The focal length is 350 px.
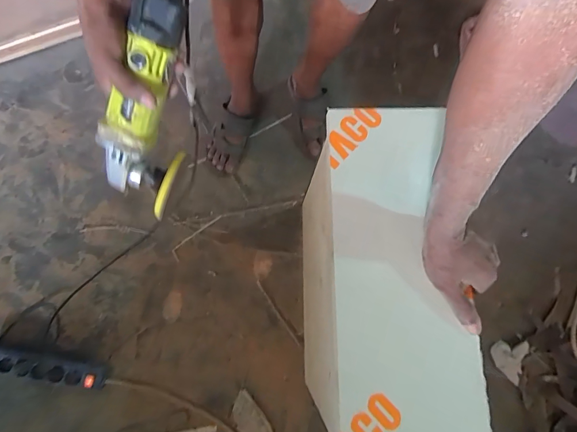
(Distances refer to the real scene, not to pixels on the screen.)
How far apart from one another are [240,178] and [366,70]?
0.515 metres

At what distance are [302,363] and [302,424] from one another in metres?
0.135

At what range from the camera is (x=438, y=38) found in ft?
3.713

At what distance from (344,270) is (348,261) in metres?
0.015

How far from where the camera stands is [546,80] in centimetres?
28.5

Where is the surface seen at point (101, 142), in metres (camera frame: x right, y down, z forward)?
(-0.230, -0.091, 0.407)

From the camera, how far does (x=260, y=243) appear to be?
3.083 feet

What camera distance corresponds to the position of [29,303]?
875 millimetres

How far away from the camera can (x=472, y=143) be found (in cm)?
34.2

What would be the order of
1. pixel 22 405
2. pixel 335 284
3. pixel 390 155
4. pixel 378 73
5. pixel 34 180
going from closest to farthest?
1. pixel 335 284
2. pixel 390 155
3. pixel 22 405
4. pixel 34 180
5. pixel 378 73

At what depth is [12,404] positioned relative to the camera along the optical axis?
82.5 cm

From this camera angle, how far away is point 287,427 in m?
0.839

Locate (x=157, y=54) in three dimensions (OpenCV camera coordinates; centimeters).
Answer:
(-14.4, -17.7, 36.8)

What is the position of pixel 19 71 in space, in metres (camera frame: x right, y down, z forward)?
(-0.853, -0.459, 1.026)

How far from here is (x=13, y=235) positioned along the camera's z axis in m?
0.918

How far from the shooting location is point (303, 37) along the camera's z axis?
112.8cm

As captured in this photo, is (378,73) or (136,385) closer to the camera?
(136,385)

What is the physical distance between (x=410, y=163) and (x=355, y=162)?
0.080m

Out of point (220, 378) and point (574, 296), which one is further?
point (574, 296)

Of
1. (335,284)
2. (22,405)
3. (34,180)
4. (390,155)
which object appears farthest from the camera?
(34,180)

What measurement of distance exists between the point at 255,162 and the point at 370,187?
540 mm

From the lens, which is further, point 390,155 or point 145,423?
point 145,423

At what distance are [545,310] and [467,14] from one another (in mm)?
912
